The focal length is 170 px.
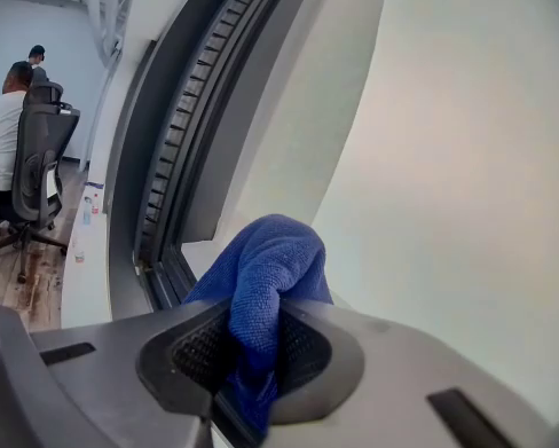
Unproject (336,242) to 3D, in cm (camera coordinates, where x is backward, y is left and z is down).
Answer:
(-12.1, -4.0, 1.3)

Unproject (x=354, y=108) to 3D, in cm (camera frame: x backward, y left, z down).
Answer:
(-11.1, -5.8, -8.4)

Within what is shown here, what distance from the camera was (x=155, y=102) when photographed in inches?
4.14

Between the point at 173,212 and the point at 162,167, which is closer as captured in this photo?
the point at 162,167

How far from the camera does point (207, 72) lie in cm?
10.2

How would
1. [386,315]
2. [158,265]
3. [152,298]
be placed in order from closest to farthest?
[386,315]
[152,298]
[158,265]

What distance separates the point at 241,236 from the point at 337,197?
0.237ft

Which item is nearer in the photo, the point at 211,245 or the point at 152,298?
the point at 152,298

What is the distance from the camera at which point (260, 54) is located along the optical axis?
111 millimetres

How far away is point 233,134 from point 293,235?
10.2 cm

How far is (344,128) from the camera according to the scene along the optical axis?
11.6 centimetres

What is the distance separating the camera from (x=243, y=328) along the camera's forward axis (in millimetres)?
80

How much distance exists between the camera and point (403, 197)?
97mm

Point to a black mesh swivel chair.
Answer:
(38, 171)

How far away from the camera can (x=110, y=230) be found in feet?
0.42

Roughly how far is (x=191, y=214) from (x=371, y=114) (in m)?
0.17

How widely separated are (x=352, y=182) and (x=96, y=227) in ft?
5.86

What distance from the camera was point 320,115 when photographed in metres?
0.13
